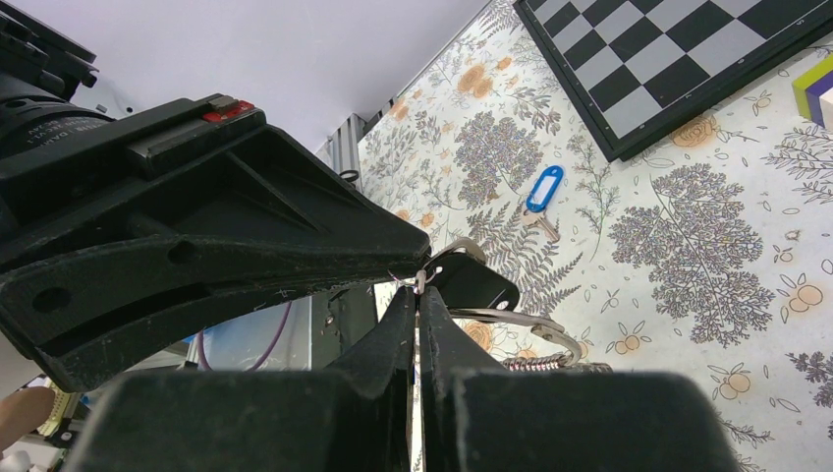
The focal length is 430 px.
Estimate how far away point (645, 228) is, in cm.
30.8
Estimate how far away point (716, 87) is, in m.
0.294
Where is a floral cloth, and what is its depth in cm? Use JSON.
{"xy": [681, 279], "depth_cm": 27.6}
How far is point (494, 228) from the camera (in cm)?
41.8
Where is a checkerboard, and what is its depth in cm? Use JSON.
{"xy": [649, 58], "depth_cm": 34.5}
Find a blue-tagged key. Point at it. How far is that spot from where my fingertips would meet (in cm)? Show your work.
Where the fingertips would meet: at (418, 293), depth ≈ 14.9 cm
Blue-tagged key: at (550, 177), depth ≈ 39.1 cm
Forward = object depth - fingertip depth = 39.1 - 14.9 = 24.2 cm
Right of the fingertips ≈ 12.1 cm
Down from the fingertips ≈ -7.7 cm
Distance = √(forward² + right² + down²) = √(24.2² + 12.1² + (-7.7)²) = 28.1 cm
